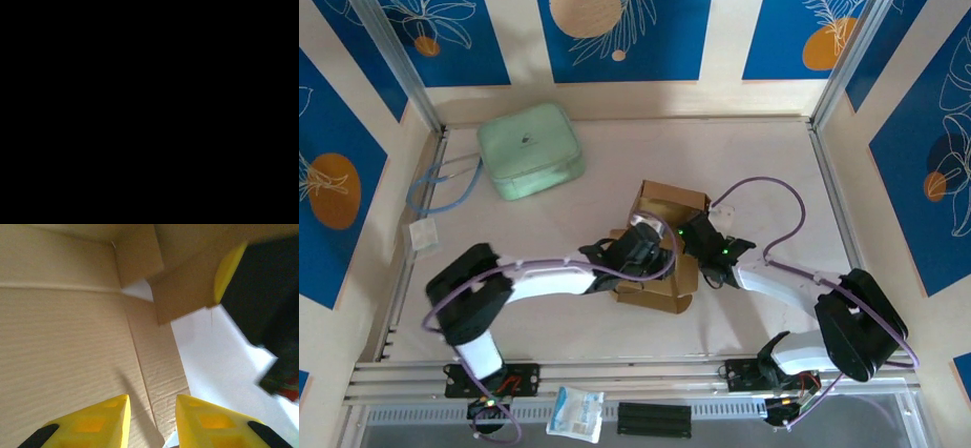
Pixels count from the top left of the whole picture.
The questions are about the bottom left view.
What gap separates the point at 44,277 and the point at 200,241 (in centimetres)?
12.5

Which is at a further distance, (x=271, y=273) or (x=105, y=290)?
(x=105, y=290)

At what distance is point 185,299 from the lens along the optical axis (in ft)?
0.51

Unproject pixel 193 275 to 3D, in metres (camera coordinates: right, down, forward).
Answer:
(0.035, -0.048, 0.146)

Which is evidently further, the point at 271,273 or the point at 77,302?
the point at 77,302

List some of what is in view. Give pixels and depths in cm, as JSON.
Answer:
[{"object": "box", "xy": [70, 341], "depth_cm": 14.7}]

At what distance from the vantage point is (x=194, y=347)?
207 mm

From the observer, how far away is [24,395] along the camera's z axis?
126 millimetres

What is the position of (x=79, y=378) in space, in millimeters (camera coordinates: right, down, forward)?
(-55, 34, 145)

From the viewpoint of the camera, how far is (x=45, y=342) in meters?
0.14

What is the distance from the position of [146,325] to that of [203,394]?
9.8 cm

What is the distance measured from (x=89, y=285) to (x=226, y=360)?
0.583 ft

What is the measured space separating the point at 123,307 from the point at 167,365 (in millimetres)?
71

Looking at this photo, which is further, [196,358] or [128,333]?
[196,358]

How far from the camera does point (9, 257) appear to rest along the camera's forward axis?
0.14 meters

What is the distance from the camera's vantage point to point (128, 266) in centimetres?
17.0

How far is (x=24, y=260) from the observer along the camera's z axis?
0.14 meters

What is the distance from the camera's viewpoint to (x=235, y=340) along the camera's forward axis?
243 millimetres
